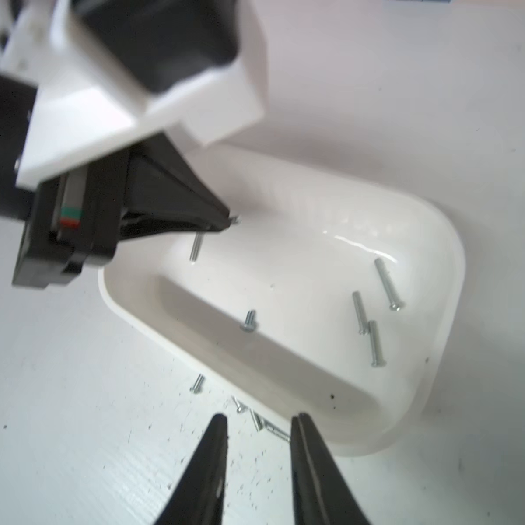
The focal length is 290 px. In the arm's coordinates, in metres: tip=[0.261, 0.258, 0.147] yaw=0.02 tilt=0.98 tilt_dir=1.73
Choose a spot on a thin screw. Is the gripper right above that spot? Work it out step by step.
Thin screw: pixel (394, 299)
Spot straight below the gripper: (293, 432)
Error right in the picture ≈ 0.087 m
Error up in the picture ≈ 0.089 m
Picture right, in the arm's axes = (cos(yaw), sin(yaw)) = (cos(0.02), sin(0.02)) = (1.000, 0.020)
Picture up, in the arm's axes = (-sin(yaw), cos(yaw)) = (-0.020, 1.000)
Move = error right · picture right + error up · picture up = 0.087 · (1.000, 0.020) + 0.089 · (-0.020, 1.000) = (0.085, 0.091) m
New position = tip + move = (0.261, 0.258) + (0.085, 0.091) = (0.346, 0.349) m
Distance to move = √(0.085² + 0.091²) = 0.125 m
Lined up (within 0.02 m)? 0.125 ≥ 0.02, so no
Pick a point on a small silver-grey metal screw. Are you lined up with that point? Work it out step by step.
Small silver-grey metal screw: pixel (379, 363)
Spot straight below the gripper: (293, 432)
Error right in the picture ≈ 0.068 m
Error up in the picture ≈ 0.043 m
Picture right, in the arm's axes = (cos(yaw), sin(yaw)) = (cos(0.02), sin(0.02)) = (1.000, 0.020)
Picture up, in the arm's axes = (-sin(yaw), cos(yaw)) = (-0.020, 1.000)
Move = error right · picture right + error up · picture up = 0.068 · (1.000, 0.020) + 0.043 · (-0.020, 1.000) = (0.067, 0.044) m
New position = tip + move = (0.261, 0.258) + (0.067, 0.044) = (0.328, 0.302) m
Distance to move = √(0.067² + 0.044²) = 0.080 m
Lined up (within 0.02 m)? 0.080 ≥ 0.02, so no
